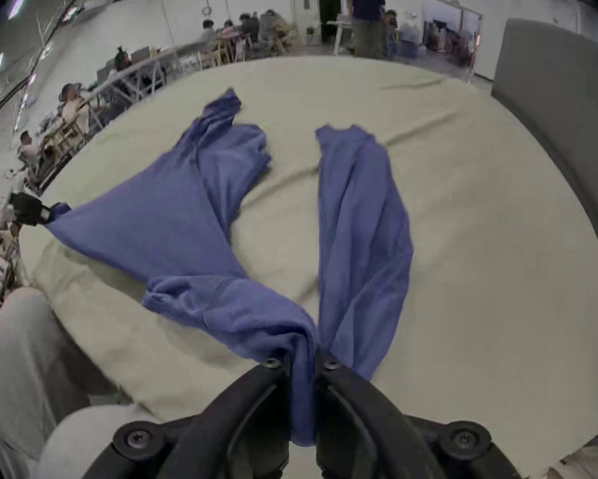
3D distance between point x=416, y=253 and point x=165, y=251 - 273 millimeters
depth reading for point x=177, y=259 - 216 millimeters
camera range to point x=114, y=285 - 213 millimeters
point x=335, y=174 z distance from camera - 258 millimeters
